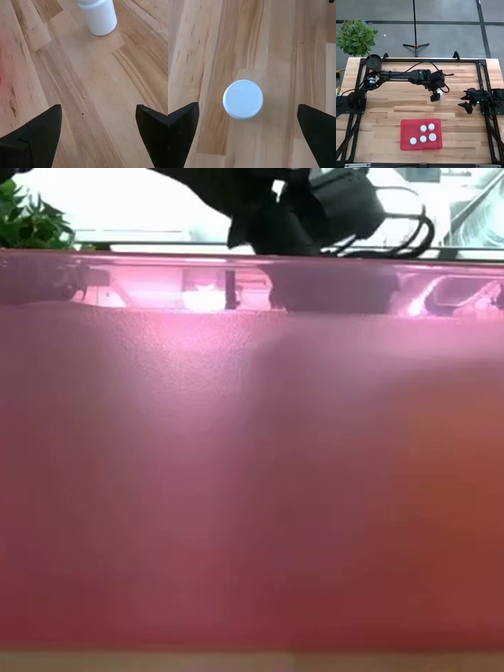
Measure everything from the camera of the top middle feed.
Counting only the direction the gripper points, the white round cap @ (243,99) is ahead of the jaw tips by 2.9 centimeters.
